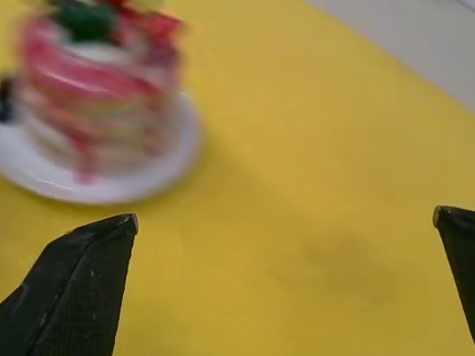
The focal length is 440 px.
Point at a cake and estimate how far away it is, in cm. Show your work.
Location: (96, 94)
Edges: (16, 80), (178, 80)
Size in the image = 178 - 16 = 162 px
Actual size ≈ 8.3 cm
Distance = focal length * actual size / size in the image = 440 * 8.3 / 162 = 22.5 cm
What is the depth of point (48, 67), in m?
0.205
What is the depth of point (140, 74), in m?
0.208
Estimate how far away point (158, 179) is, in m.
0.241
